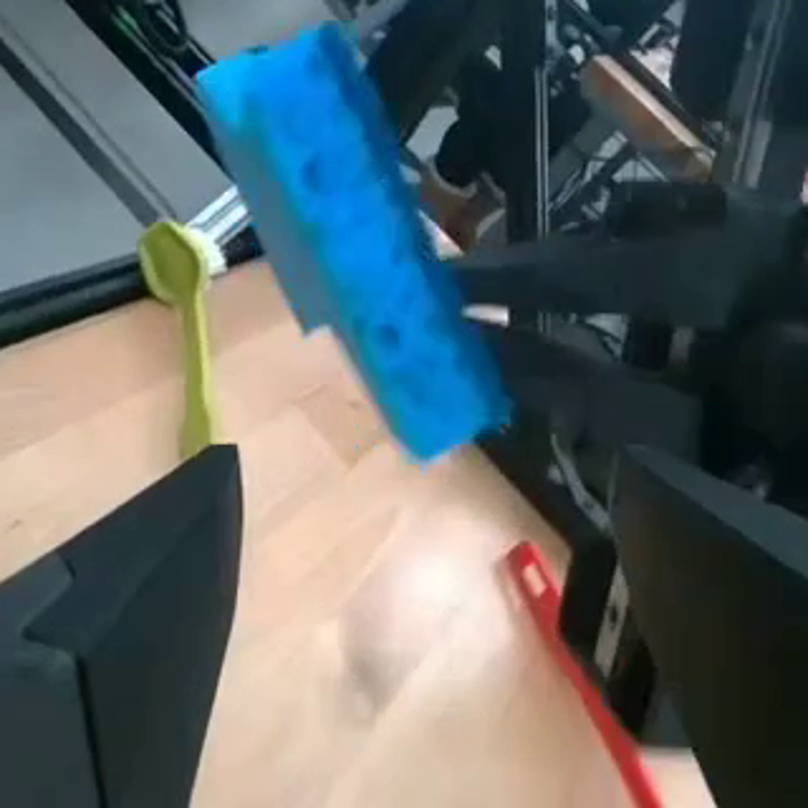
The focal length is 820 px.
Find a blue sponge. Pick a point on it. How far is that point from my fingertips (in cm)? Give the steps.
Where the fingertips would meet: at (419, 492), depth ≈ 10.9 cm
Blue sponge: at (306, 147), depth ≈ 16.3 cm
Forward = object depth - fingertip depth = 16.3 - 10.9 = 5.4 cm
Right of the fingertips ≈ -1.7 cm
Down from the fingertips ≈ -5.9 cm
Total distance = √(forward² + right² + down²) = √(5.4² + (-1.7)² + (-5.9)²) = 8.2 cm
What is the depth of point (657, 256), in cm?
17.0
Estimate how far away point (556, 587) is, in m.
0.496
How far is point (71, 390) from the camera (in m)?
0.386
